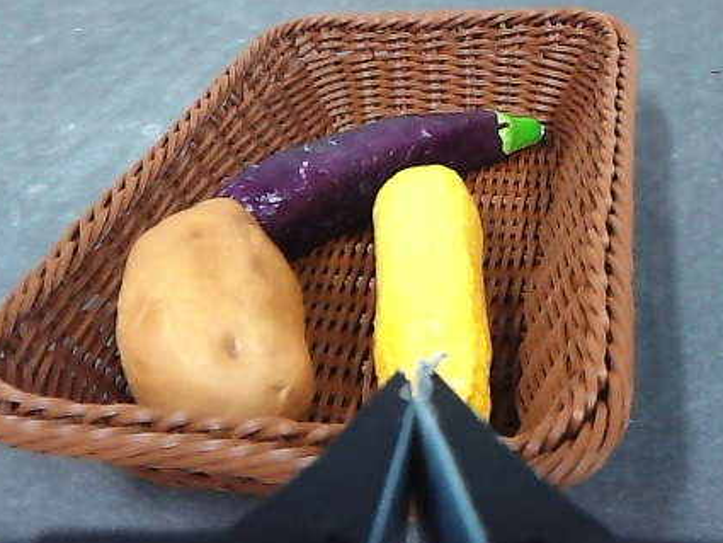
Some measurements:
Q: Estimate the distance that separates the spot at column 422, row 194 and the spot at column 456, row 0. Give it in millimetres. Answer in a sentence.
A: The real-world distance between the spot at column 422, row 194 and the spot at column 456, row 0 is approximately 355 millimetres.
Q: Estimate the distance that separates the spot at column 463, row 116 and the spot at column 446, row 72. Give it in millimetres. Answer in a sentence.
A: The real-world distance between the spot at column 463, row 116 and the spot at column 446, row 72 is approximately 56 millimetres.
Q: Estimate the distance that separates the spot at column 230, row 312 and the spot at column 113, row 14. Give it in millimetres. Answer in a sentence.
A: The real-world distance between the spot at column 230, row 312 and the spot at column 113, row 14 is approximately 499 millimetres.
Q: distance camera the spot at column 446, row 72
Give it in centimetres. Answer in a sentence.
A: From the viewpoint of this photo, the spot at column 446, row 72 is 39.3 centimetres away.
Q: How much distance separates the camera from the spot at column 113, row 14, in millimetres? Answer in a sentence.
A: The spot at column 113, row 14 sits 645 millimetres from the camera.
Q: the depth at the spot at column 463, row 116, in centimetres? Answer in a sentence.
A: The depth of the spot at column 463, row 116 is 34.8 centimetres.
